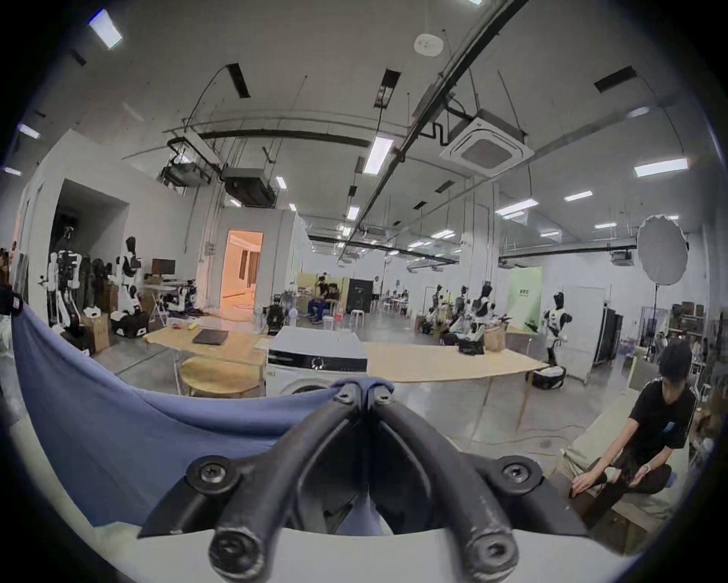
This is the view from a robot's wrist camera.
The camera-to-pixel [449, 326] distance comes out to 5.18 metres.
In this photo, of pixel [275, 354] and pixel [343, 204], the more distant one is pixel [343, 204].
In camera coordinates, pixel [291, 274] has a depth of 6.47 metres.
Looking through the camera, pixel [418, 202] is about 8.63 metres away.
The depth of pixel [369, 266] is 8.07 metres.
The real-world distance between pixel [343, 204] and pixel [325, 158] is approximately 2.77 metres.
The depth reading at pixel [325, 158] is 6.05 metres.
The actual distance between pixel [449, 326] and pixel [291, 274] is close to 4.83 metres.
